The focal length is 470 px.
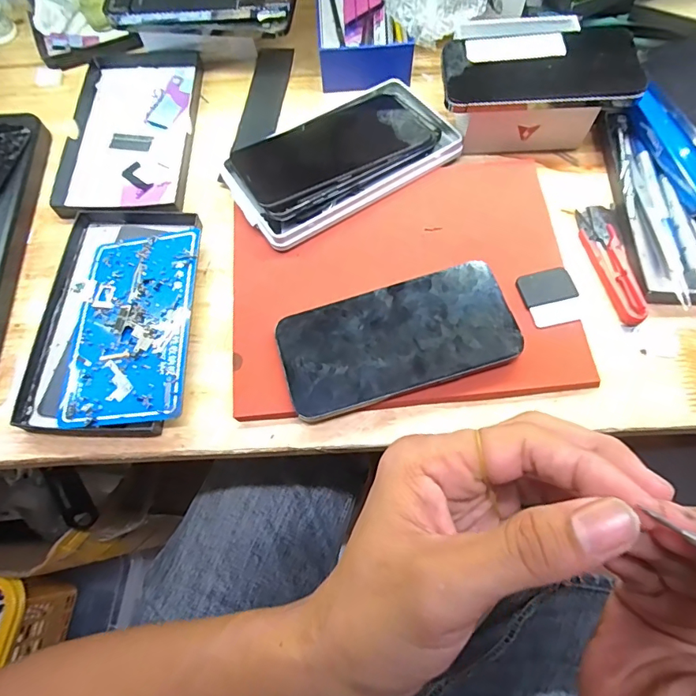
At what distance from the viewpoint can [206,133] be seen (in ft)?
1.366

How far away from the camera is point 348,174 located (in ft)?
1.209

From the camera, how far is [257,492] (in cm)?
41.5

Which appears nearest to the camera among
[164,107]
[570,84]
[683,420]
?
[683,420]

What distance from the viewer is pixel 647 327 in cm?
33.6

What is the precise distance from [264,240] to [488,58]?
22.3 cm

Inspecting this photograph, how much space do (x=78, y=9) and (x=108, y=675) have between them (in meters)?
0.561

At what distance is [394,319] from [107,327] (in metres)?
0.204

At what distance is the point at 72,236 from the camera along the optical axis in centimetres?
37.0

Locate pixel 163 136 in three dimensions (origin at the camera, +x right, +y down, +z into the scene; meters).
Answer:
(-0.163, -0.188, 0.416)

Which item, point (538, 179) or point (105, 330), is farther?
point (538, 179)

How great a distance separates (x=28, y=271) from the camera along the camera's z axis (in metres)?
0.372

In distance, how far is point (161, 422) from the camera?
0.314 metres

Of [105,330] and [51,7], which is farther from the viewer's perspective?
[51,7]

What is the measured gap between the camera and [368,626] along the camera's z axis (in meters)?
0.152

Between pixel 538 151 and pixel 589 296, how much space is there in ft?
0.458

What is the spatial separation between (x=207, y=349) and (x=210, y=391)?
3.2 centimetres

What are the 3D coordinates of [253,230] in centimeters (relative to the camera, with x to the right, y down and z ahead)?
(-7.3, -9.1, 36.4)

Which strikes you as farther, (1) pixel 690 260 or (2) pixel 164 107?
(2) pixel 164 107

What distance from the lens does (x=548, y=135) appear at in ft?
1.251

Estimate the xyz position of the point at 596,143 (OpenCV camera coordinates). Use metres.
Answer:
(0.209, -0.172, 0.394)

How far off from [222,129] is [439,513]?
15.22 inches

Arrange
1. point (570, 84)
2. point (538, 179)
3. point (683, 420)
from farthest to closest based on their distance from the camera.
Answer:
1. point (538, 179)
2. point (570, 84)
3. point (683, 420)
